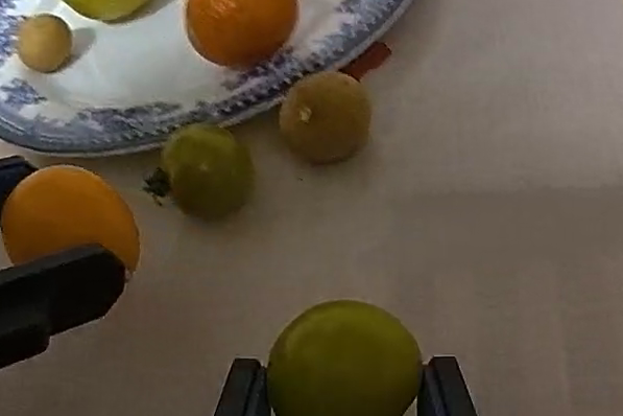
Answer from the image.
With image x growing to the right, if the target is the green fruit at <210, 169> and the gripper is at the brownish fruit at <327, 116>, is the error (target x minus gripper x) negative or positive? Negative
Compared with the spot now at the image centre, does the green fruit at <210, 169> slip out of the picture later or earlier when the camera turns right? Earlier
